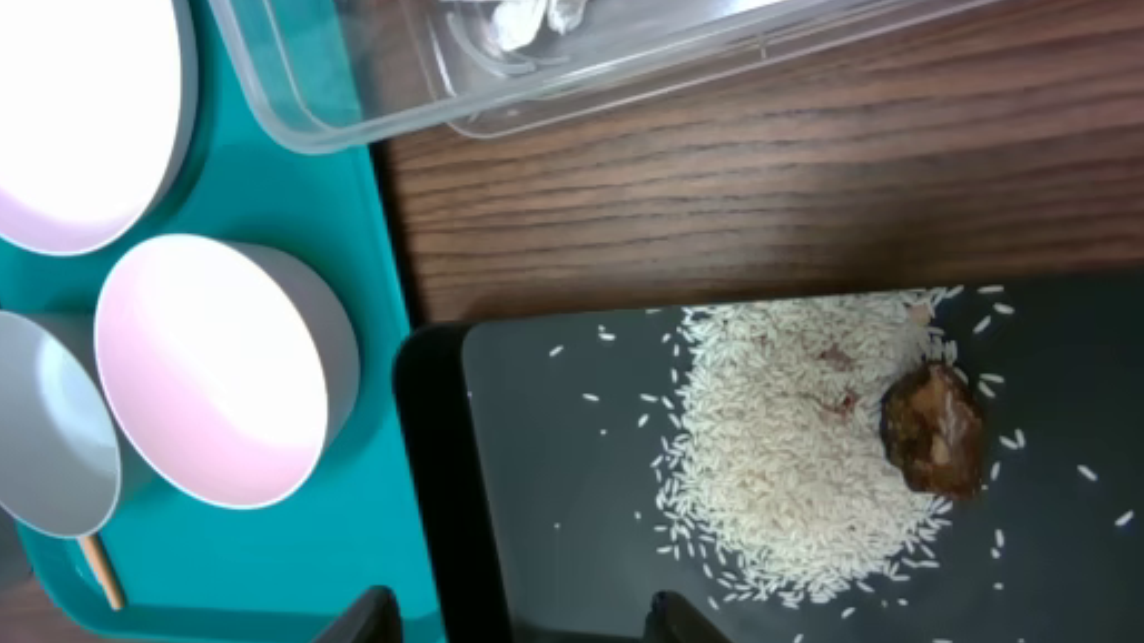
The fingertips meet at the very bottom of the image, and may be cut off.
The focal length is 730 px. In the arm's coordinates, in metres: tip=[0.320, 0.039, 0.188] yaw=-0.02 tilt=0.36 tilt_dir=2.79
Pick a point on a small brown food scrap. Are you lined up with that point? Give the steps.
Small brown food scrap: at (933, 423)
Where the gripper would land: (695, 308)
Error right in the image ≈ 0.080 m
Error up in the image ≈ -0.026 m
Image right, in the arm's axes = (cos(yaw), sin(yaw)) = (cos(-0.02), sin(-0.02)) = (1.000, -0.020)
Image up, in the arm's axes = (-sin(yaw), cos(yaw)) = (0.020, 1.000)
Move = error right · image right + error up · image up = 0.080 · (1.000, -0.020) + (-0.026) · (0.020, 1.000) = (0.079, -0.028) m
Target = tip + move = (0.320, 0.039) + (0.079, -0.028) = (0.399, 0.011) m
Length of the move = √(0.079² + (-0.028)²) = 0.084 m
Lined up (within 0.02 m)? 0.084 ≥ 0.02, so no
